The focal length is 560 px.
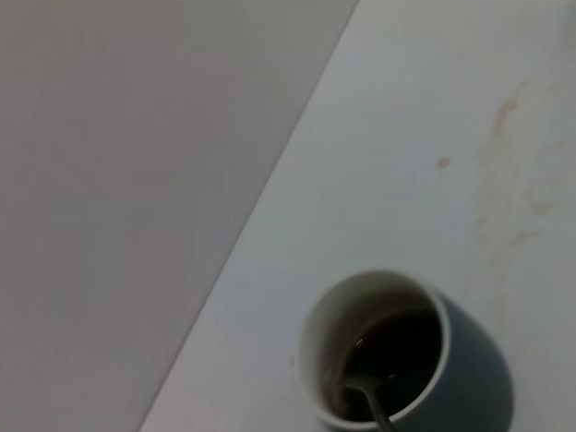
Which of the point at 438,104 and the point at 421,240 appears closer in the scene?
the point at 421,240

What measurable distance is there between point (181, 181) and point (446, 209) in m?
0.207

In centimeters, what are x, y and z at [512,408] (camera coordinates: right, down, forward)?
(11.5, 9.9, 29.3)

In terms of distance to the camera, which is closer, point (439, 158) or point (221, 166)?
point (439, 158)

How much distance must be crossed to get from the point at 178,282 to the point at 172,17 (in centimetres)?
20.9

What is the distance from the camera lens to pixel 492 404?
0.286 meters

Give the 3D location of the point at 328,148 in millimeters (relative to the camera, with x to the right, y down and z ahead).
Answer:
(35, -60, 494)

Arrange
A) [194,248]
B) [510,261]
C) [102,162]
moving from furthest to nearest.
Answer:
[194,248]
[102,162]
[510,261]

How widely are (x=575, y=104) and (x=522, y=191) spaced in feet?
0.235

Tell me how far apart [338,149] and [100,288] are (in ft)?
0.737

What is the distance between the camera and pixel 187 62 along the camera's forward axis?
1.464ft

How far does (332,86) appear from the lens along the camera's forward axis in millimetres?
540

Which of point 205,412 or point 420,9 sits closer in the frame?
point 205,412

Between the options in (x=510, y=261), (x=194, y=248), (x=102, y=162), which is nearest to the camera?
(x=510, y=261)

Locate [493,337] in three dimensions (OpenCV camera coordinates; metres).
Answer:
(0.115, 0.068, 0.319)

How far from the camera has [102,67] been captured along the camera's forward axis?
393 mm

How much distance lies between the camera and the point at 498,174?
0.377 m

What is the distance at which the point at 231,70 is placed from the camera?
0.482 metres

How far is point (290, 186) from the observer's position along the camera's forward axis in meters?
0.496

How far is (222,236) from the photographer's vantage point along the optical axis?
1.614 feet

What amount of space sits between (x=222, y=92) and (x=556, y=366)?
0.323 m

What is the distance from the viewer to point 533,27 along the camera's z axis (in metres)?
0.435

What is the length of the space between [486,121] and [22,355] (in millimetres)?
355
